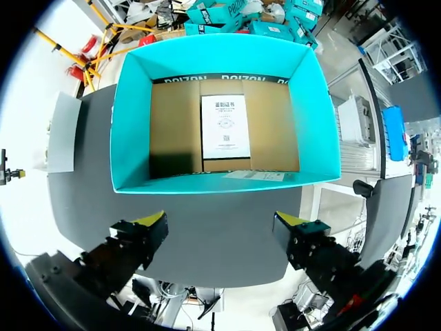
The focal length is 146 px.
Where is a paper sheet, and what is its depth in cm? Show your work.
Location: (224, 125)
Endpoints: (201, 128), (247, 126)
Span in pixels = √((247 - 201)² + (128 - 126)²) = 46 px
Physical span ≈ 11.3 cm
Depth = focal length × physical span / span in pixels = 146 × 11.3 / 46 = 35.9 cm
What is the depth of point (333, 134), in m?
0.203
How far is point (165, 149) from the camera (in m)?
0.342
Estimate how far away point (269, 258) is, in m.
0.357
